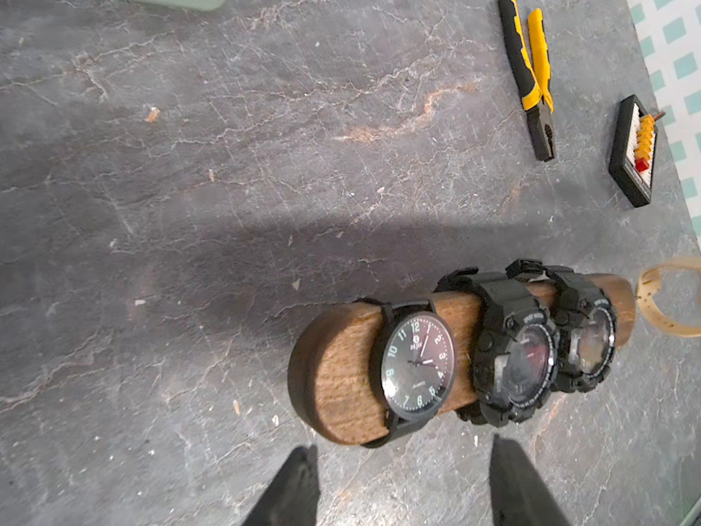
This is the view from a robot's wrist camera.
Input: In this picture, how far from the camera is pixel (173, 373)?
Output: 21.2 centimetres.
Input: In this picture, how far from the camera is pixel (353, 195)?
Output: 28.0 centimetres.
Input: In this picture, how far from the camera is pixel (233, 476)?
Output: 21.7 centimetres.
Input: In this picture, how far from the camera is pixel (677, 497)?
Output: 41.3 centimetres.
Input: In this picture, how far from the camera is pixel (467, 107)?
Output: 35.7 centimetres.
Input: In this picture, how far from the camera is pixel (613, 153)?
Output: 48.6 centimetres.
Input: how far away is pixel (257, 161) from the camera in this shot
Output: 25.1 centimetres.
